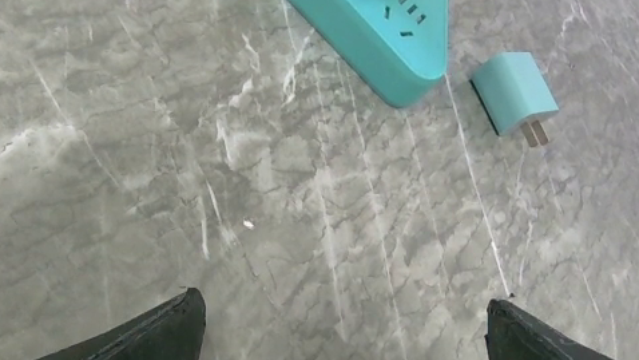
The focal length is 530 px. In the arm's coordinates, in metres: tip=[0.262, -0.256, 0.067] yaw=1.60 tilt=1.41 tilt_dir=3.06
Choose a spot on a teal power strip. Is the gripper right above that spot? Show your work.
Teal power strip: pixel (385, 22)
Where the gripper would land: (265, 353)
Error right in the picture ≈ 0.028 m
Error up in the picture ≈ 0.157 m
Picture right, in the arm's axes = (cos(yaw), sin(yaw)) = (cos(1.60), sin(1.60)) = (-0.029, 1.000)
Picture up, in the arm's axes = (-sin(yaw), cos(yaw)) = (-1.000, -0.029)
Move = error right × picture right + error up × picture up = 0.028 × (-0.029, 1.000) + 0.157 × (-1.000, -0.029) = (-0.158, 0.023) m
Target = tip + move = (0.262, -0.256) + (-0.158, 0.023) = (0.104, -0.233) m
Distance to move = √((-0.158)² + 0.023²) = 0.160 m
Lined up (within 0.02 m)? 0.160 ≥ 0.02, so no
